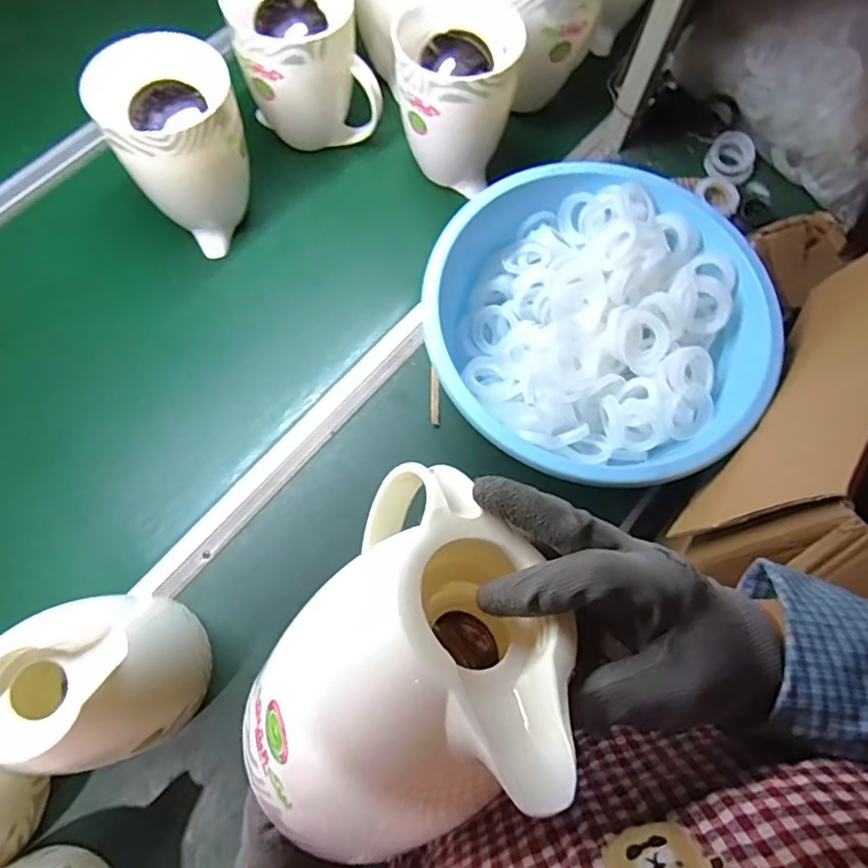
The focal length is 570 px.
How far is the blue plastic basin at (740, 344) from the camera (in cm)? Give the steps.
Edges: (421, 324), (783, 324)
Real size ≈ 41.3 cm
Apparent size = 783 - 421 = 362 px
Distance = focal length * real size / apparent size = 570 * 41.3 / 362 = 65.0 cm
